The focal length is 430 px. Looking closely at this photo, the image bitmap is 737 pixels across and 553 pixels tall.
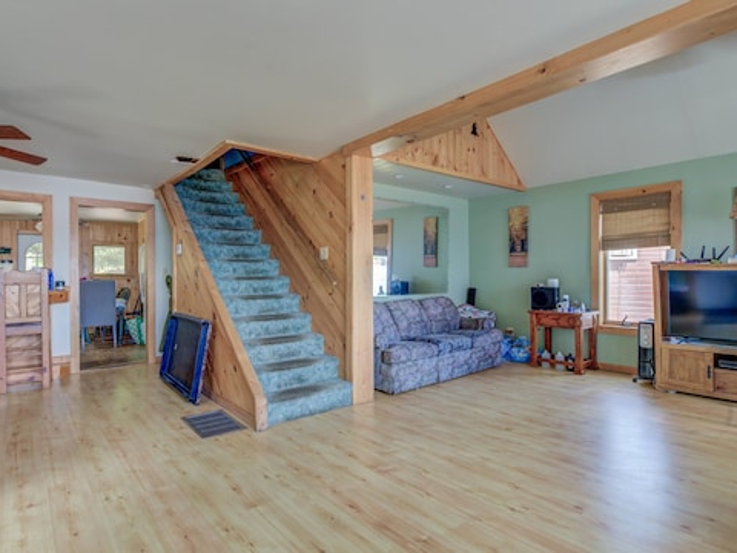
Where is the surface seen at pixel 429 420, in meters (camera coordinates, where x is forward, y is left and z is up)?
(3.78, -0.51, -1.24)

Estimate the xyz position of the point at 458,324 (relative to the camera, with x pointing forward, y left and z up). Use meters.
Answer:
(6.29, -1.27, -0.69)

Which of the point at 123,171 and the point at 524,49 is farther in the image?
the point at 123,171

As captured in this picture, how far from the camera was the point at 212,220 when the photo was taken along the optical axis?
5.65 meters

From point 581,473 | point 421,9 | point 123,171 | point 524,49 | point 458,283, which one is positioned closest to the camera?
point 421,9

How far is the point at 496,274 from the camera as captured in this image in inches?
274

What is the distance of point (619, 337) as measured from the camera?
5734 millimetres

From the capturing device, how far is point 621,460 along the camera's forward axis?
3042 mm

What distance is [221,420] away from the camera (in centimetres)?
363

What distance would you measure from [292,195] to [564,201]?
151 inches

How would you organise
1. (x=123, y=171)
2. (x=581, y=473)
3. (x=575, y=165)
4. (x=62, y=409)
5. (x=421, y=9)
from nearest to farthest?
(x=421, y=9) → (x=581, y=473) → (x=62, y=409) → (x=123, y=171) → (x=575, y=165)

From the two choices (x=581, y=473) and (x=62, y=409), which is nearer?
(x=581, y=473)

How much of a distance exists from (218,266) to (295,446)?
2584 millimetres

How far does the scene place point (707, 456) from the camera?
123 inches

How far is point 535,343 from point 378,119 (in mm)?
4085

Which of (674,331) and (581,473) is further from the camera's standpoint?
(674,331)

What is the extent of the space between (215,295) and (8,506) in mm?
2209

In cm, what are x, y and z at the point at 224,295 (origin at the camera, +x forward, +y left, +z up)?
(467, 161, -21)

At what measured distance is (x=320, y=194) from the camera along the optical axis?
4.52 m

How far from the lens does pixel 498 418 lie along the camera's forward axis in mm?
3857

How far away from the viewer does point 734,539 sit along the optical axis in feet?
7.10

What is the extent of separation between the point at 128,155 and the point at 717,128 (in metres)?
6.04

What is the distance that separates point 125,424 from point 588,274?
574 centimetres
